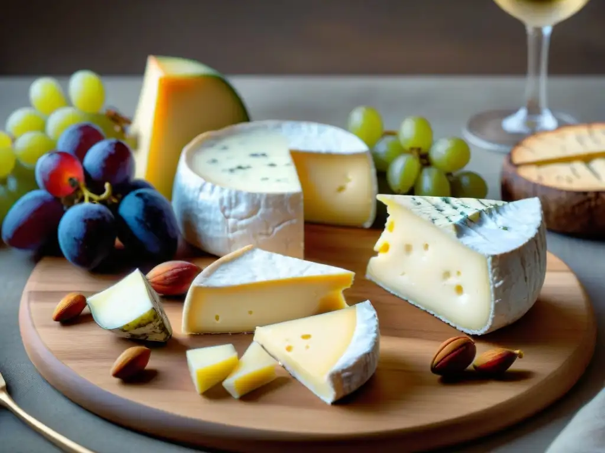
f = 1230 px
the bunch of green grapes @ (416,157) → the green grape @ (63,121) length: 0.19 m
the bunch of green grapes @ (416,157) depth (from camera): 0.63 m
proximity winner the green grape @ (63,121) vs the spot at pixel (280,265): the spot at pixel (280,265)
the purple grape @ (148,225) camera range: 0.58 m
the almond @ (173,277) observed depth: 0.57 m
